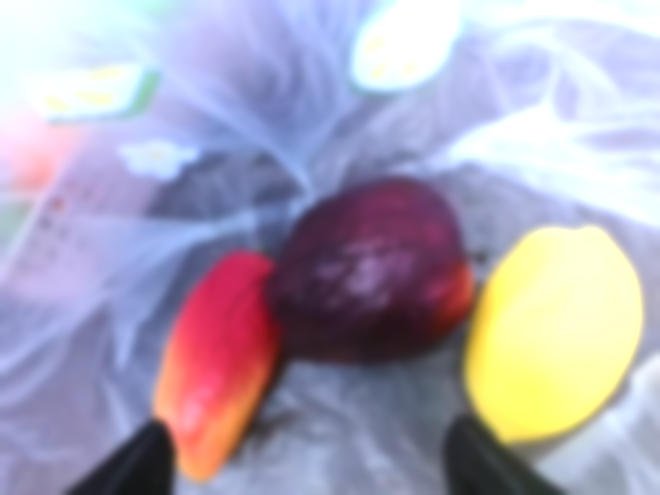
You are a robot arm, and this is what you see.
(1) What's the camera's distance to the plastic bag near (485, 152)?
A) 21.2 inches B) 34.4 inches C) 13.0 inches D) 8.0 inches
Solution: D)
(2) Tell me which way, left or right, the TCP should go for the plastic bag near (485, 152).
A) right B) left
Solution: A)
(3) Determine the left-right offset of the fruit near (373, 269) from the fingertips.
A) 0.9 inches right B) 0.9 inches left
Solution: A)
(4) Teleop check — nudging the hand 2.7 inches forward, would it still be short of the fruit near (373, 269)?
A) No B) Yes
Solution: A)
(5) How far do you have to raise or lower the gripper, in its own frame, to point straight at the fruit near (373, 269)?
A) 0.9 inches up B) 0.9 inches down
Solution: A)
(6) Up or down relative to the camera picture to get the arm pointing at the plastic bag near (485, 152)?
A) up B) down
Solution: A)
